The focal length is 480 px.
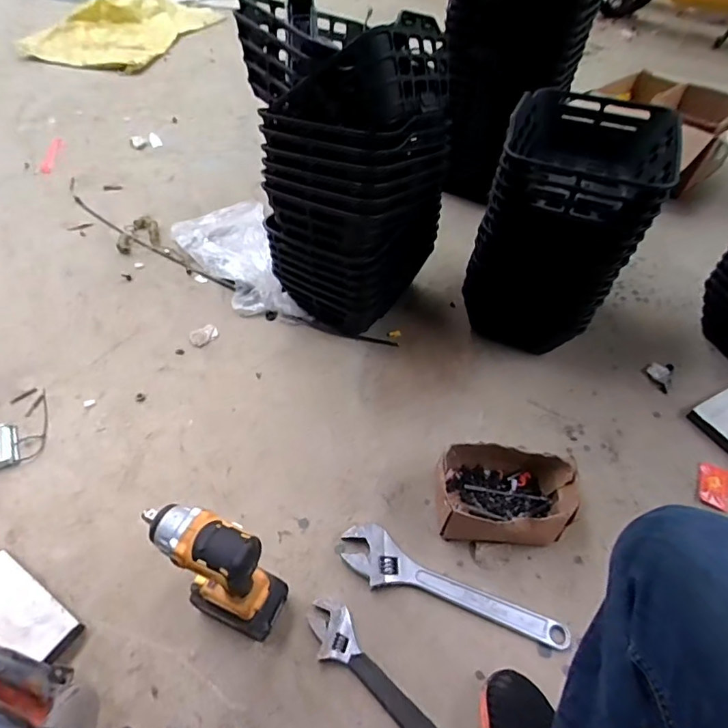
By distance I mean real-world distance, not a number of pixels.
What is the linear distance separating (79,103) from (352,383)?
1.617 metres

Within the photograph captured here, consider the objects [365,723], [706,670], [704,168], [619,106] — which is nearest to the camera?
[706,670]

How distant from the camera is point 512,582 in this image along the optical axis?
75.0cm

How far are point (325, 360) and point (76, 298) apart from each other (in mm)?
608

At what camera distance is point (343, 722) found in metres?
0.631

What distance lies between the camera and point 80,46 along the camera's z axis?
6.793ft

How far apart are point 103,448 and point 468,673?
706 millimetres

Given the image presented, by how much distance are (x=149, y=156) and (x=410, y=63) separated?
111.2cm

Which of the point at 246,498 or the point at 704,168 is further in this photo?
the point at 704,168

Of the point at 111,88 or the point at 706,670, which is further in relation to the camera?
the point at 111,88

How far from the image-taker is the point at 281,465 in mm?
869

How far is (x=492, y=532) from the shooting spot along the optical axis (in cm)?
73.4

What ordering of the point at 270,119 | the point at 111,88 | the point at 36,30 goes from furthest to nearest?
the point at 36,30
the point at 111,88
the point at 270,119

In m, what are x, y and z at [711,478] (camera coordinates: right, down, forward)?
(0.644, 0.212, 0.884)

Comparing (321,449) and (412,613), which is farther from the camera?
(321,449)

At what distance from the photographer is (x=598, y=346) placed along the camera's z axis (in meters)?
1.092

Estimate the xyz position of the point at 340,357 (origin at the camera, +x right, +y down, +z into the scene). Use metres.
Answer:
(-0.050, -0.014, 1.018)

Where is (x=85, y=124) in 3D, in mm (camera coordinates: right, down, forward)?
(-958, -824, 1639)

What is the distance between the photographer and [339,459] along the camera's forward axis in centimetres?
87.8

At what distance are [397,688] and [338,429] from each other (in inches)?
16.65

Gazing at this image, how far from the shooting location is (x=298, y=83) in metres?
0.753

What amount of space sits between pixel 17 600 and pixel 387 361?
73.3cm

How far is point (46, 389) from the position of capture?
36.95 inches
